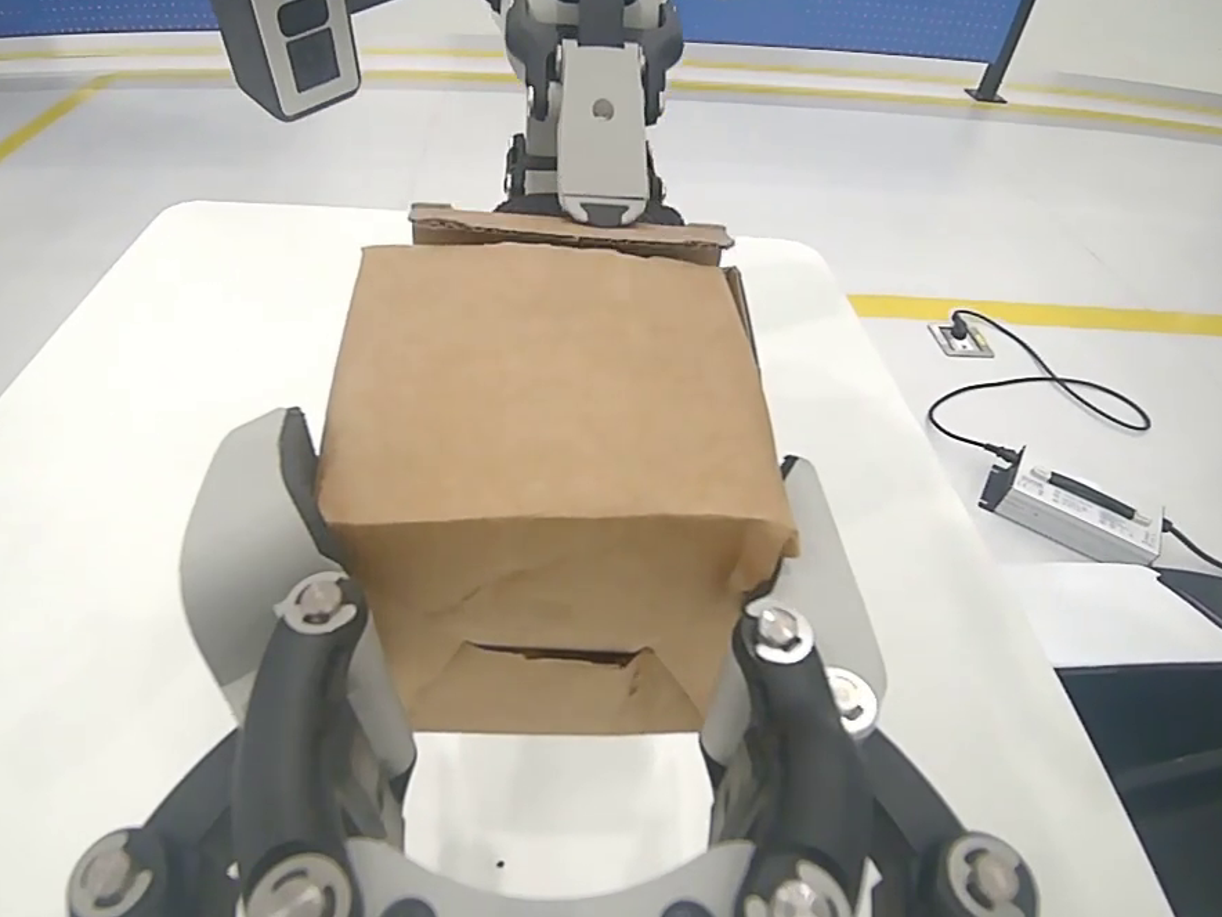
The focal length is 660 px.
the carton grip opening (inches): 2.8
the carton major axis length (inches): 4.0
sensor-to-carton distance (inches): 4.3
